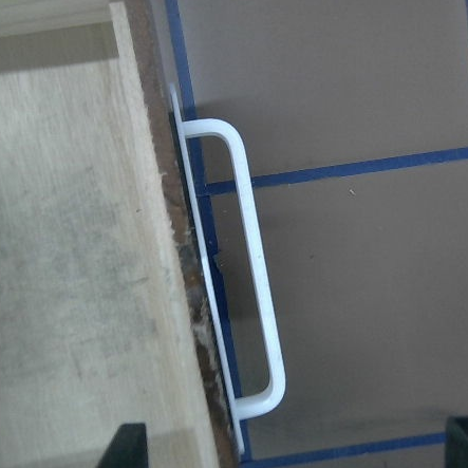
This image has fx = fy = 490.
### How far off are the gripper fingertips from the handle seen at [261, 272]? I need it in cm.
roughly 13 cm

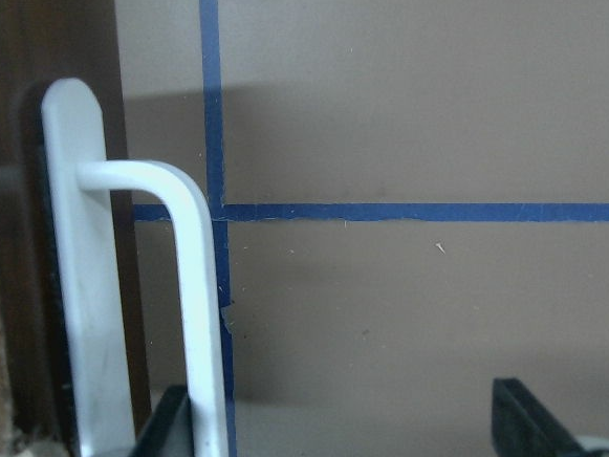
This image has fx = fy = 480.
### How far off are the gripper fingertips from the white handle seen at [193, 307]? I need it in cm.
roughly 6 cm

